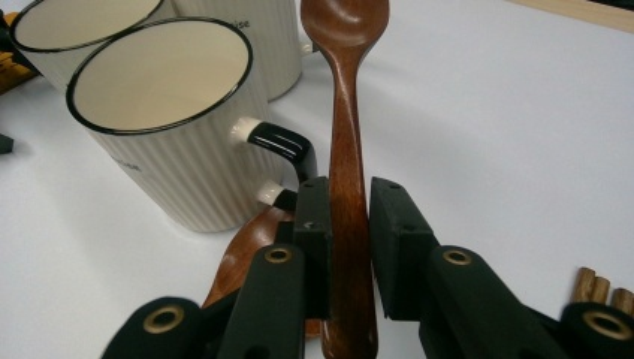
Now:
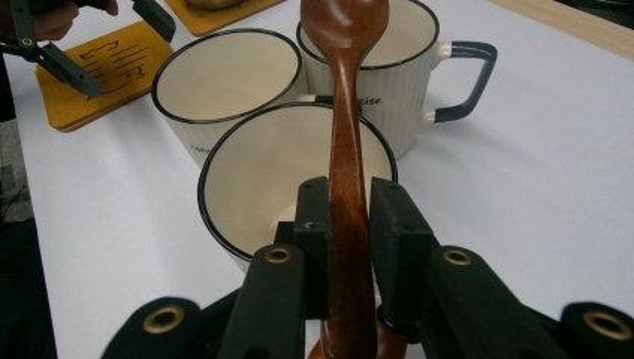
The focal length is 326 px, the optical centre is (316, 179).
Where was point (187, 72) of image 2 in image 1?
[53, 24]
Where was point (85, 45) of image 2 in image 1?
out of view
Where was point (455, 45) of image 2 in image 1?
out of view
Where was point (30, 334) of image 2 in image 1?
out of view
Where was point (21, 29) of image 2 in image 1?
out of view
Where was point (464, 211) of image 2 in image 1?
hidden
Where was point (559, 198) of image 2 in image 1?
[427, 97]
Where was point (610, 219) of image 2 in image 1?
[466, 104]
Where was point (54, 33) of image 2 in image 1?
out of view
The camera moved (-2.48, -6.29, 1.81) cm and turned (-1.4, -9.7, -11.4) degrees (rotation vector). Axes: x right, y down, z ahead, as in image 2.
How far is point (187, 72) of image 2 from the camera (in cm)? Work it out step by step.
In image 1: (53, 24)
Lens distortion: small
With the camera's turn undone = (53, 24) rotated by (1.4, 9.7, 11.4) degrees = (163, -9)
Parallax in y = -9 - 72 = -81 px
Pixels from centre = -9 - 179 = -188 px
Depth = (focal length * move down - pixels from centre * move ahead) / parallax = (326 * (-6.29) - (-188) * 1.81) / (-81) = (-2050.54 - (-340.28)) / (-81) = -1710.26 / (-81) = 21.1 cm
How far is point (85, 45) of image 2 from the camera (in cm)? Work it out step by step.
In image 1: out of view, so can't triangulate
Depth by eye ≈ 39.2 cm
